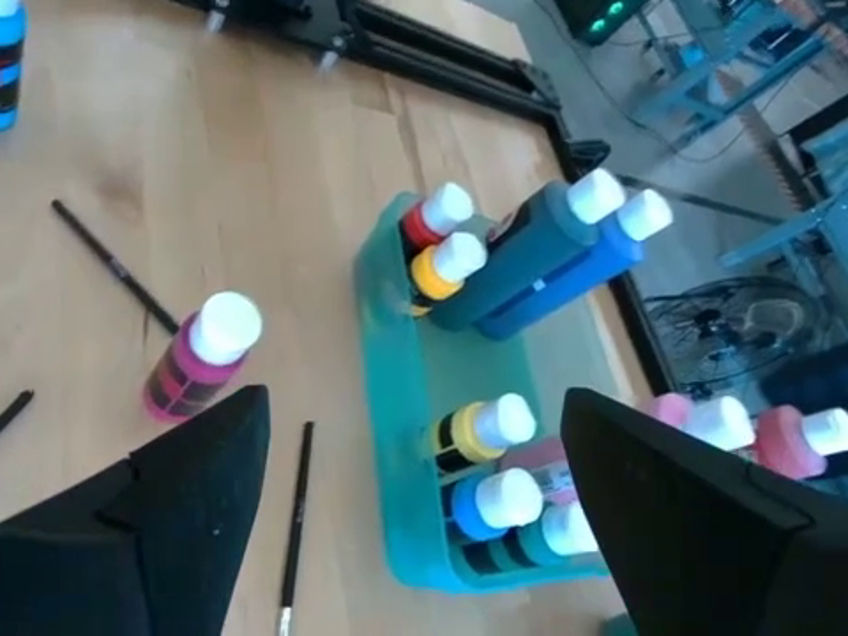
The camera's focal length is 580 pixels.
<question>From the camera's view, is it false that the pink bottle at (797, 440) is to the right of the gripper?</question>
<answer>no</answer>
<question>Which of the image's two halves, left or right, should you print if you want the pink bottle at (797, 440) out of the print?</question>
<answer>left</answer>
